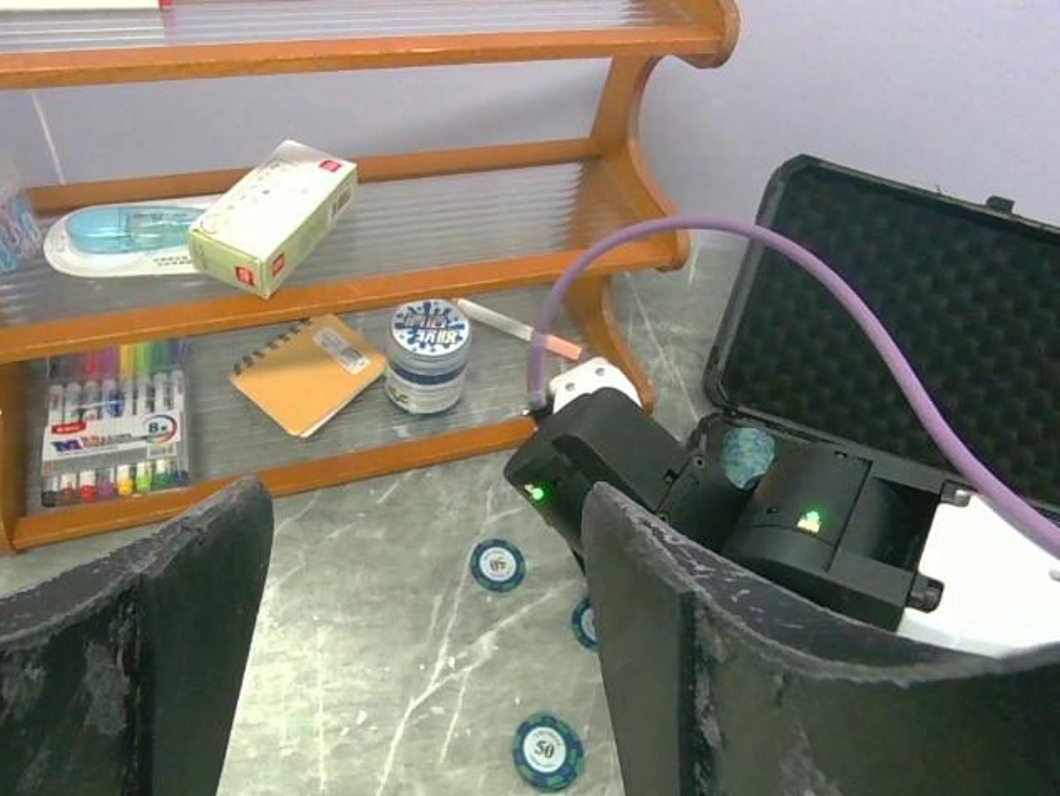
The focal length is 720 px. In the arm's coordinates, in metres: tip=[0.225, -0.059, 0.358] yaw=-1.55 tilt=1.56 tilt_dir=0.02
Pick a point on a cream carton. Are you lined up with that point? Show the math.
Cream carton: pixel (258, 229)
Where the gripper would land if lowered vertically: (377, 739)
Gap right in the picture ≈ -0.094 m
Gap up in the picture ≈ 0.268 m
Picture right, in the arm's axes = (cos(yaw), sin(yaw)) = (cos(-1.55), sin(-1.55)) = (0.021, -1.000)
Picture up, in the arm's axes = (-sin(yaw), cos(yaw)) = (1.000, 0.021)
Move = gap right * picture right + gap up * picture up = -0.094 * (0.021, -1.000) + 0.268 * (1.000, 0.021) = (0.266, 0.100) m
New position = tip + move = (0.225, -0.059) + (0.266, 0.100) = (0.491, 0.041) m
Distance to move = sqrt(0.266^2 + 0.100^2) = 0.284 m
Lined up (within 0.02 m)? 0.284 >= 0.02, so no
